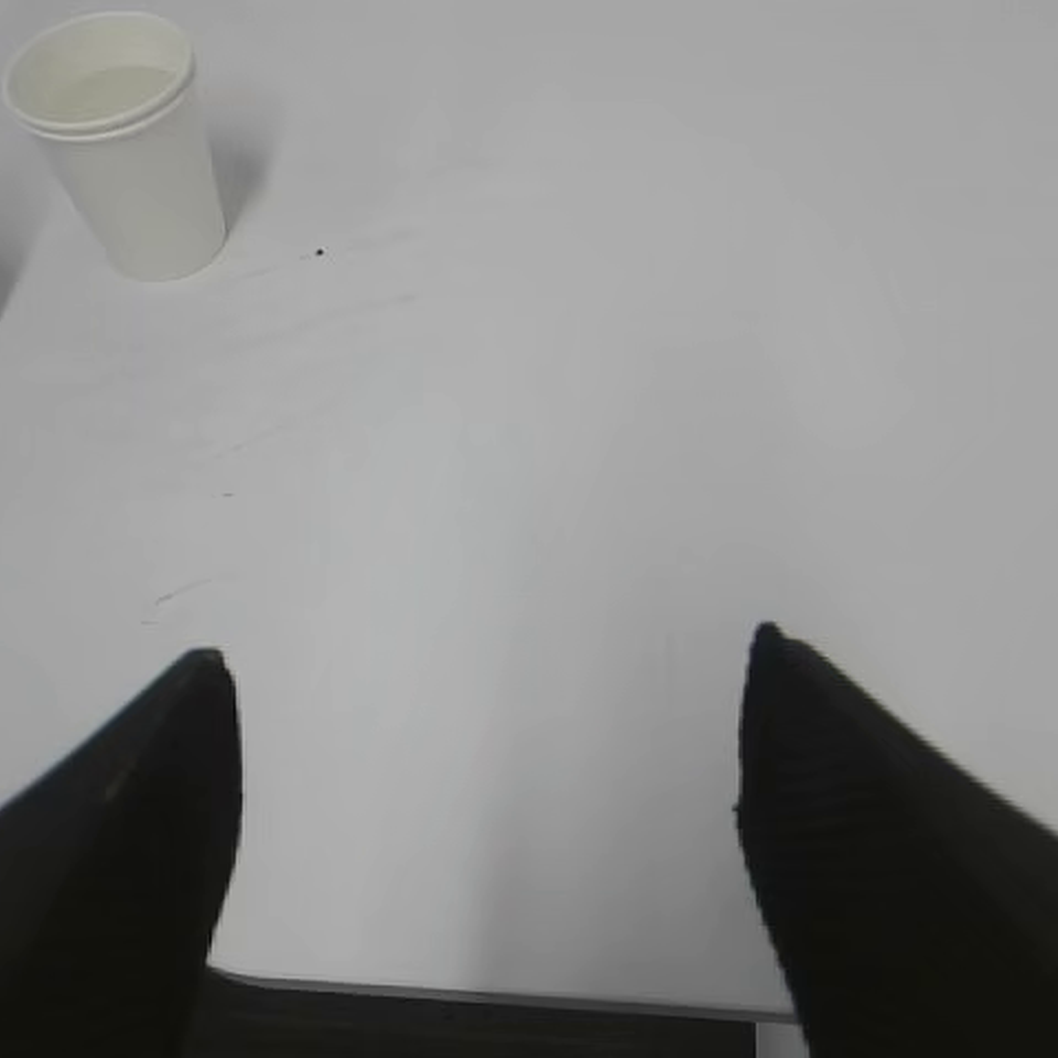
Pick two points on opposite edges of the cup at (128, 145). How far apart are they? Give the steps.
True size: about 6.3 cm
Endpoints: (64, 188), (198, 99)
Apparent size = sqrt((198 - 64)^2 + (188 - 99)^2) = 161 px
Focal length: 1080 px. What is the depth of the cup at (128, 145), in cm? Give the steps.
Distance from the camera = focal length * true size / apparent size = 1080 * 6.3 / 161 = 42.3 cm
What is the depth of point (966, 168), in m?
0.486
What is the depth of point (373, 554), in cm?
38.6
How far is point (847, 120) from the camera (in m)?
0.509
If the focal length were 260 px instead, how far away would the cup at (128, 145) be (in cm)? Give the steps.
Distance from the camera = focal length * true size / apparent size = 260 * 6.3 / 161 = 10.2 cm
